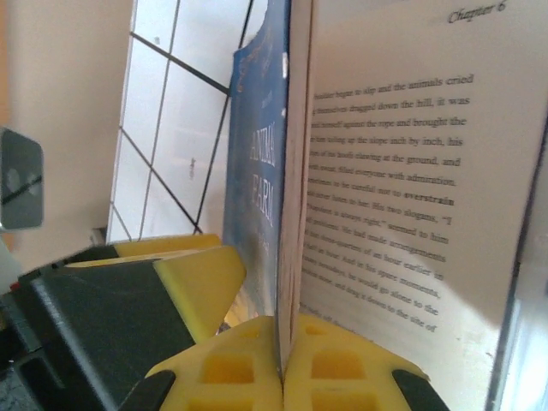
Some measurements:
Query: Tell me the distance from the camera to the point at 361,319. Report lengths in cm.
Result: 14.3
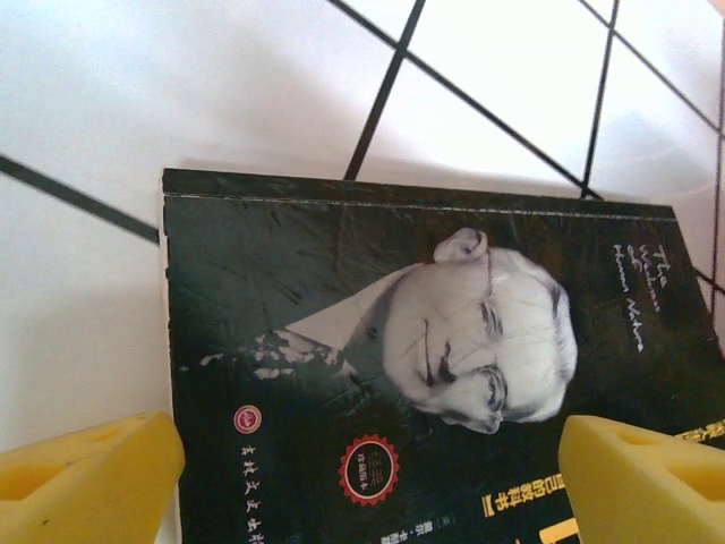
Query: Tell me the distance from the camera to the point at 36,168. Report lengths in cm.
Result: 10.2
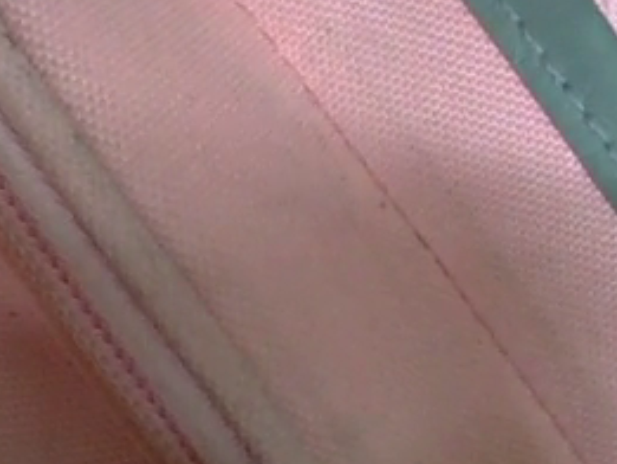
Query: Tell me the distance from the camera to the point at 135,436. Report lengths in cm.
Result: 9.5
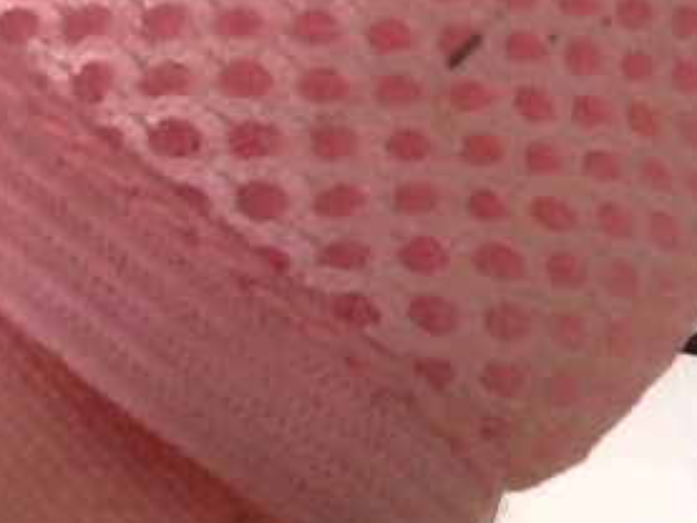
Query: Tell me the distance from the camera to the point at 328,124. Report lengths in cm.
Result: 6.0
